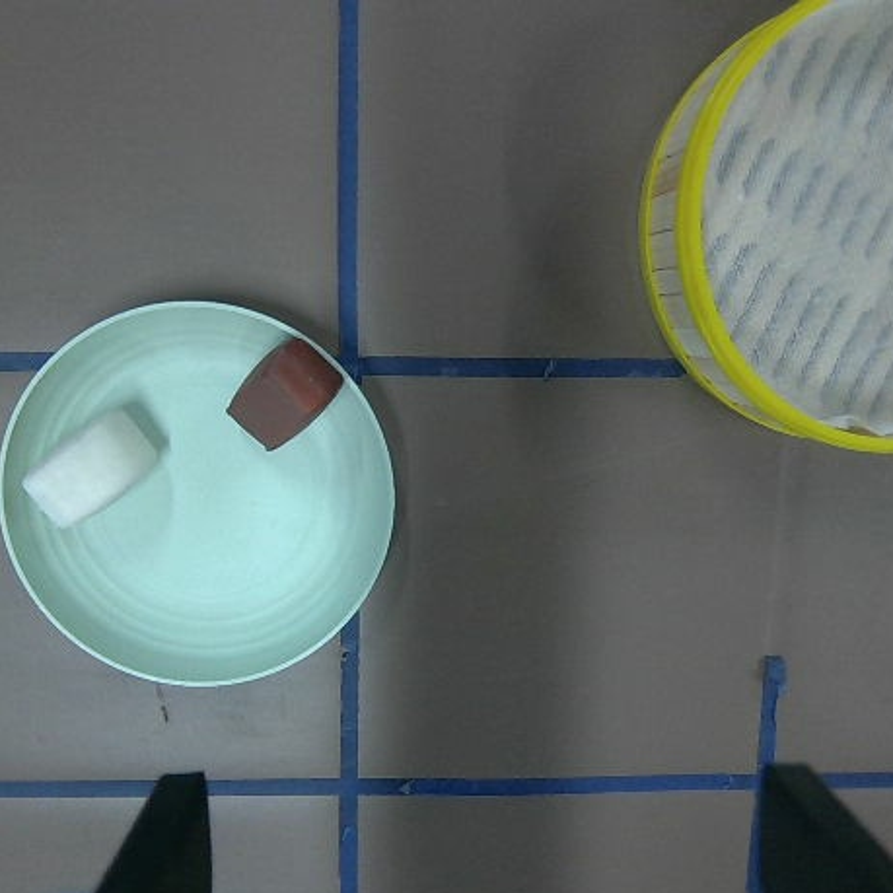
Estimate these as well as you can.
In the actual world, the pale green plate at [199, 642] is how far from the white bun at [90, 467] (cm)?
11.3 cm
The white bun at [90, 467] less wide than 2 cm? (yes/no)
no
To grasp the reddish-brown bun at [286, 393], what opening width is needed (cm)?
3.9 cm
